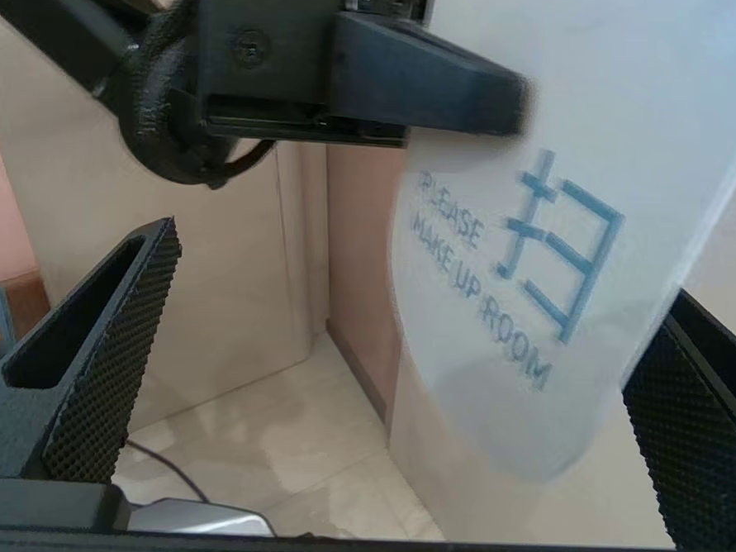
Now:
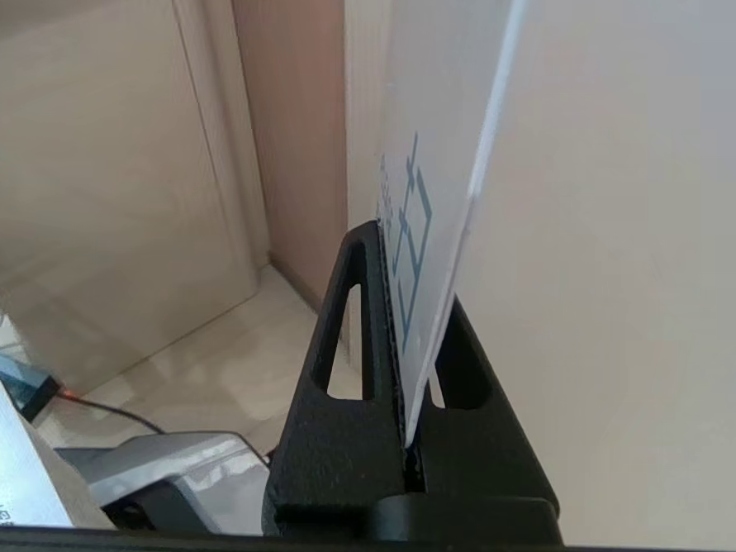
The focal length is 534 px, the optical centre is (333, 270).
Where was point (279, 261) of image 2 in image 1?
[334, 329]
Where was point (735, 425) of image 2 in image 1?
out of view
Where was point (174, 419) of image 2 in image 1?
[208, 475]
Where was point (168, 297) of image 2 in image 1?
[222, 353]
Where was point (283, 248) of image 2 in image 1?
[340, 317]
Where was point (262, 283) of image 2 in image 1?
[314, 349]
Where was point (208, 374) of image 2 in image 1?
[248, 434]
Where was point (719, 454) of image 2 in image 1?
out of view
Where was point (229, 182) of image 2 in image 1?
[297, 252]
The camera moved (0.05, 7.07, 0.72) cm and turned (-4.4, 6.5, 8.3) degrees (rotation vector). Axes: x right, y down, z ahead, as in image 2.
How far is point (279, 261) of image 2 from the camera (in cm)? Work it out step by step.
In image 1: (334, 329)
Lens distortion: small
Without the rotation = (334, 329) rotated by (4.4, -6.5, -8.3) degrees = (279, 292)
Parallax in y = 292 - 261 = 31 px
Pixels from centre = 292 - 270 = 22 px
Depth = (focal length * move down - pixels from centre * move ahead) / parallax = (534 * 7.07 - 22 * 0.72) / 31 = (3775.38 - 15.84) / 31 = 3759.54 / 31 = 121.3 cm
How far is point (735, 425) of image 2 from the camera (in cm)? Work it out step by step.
In image 1: out of view, so can't triangulate
Depth: about 41.1 cm
